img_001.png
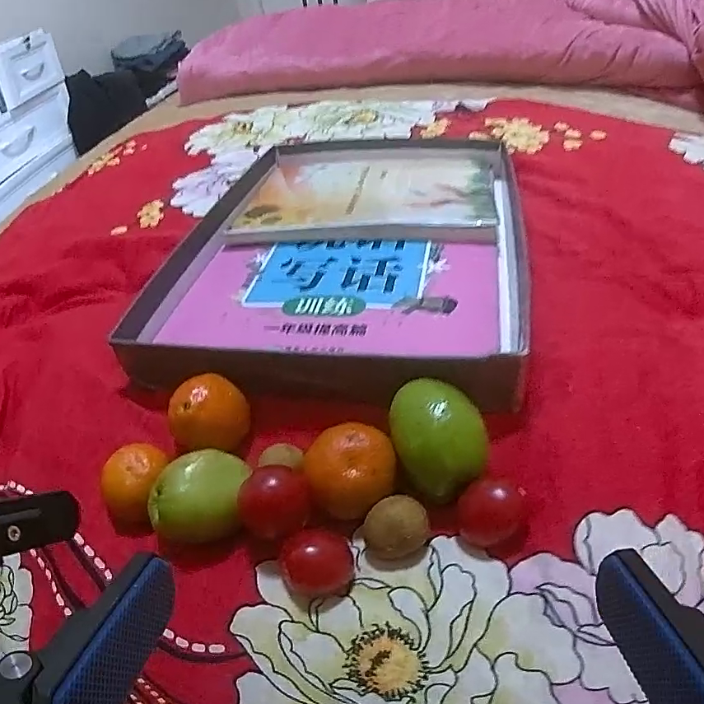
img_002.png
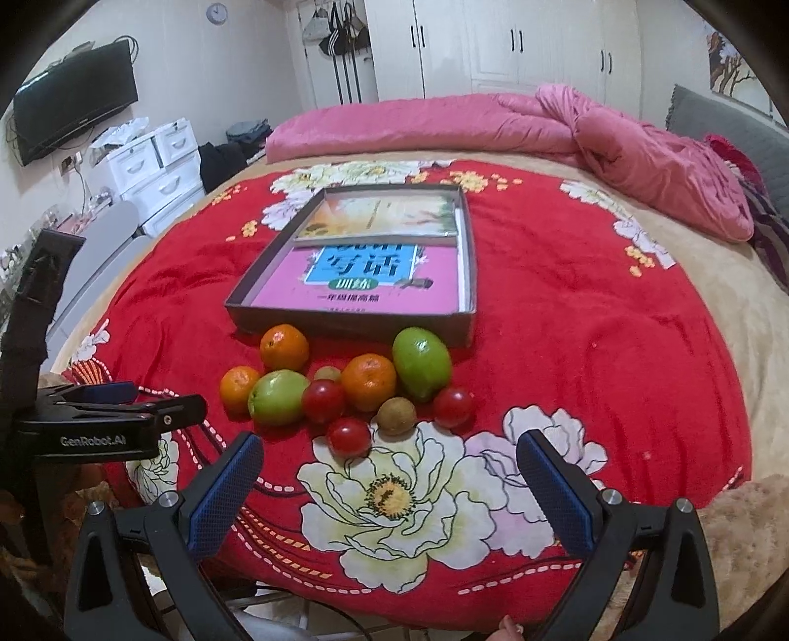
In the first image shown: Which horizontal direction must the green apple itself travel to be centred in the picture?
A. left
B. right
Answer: B.
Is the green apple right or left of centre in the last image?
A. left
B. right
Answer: A.
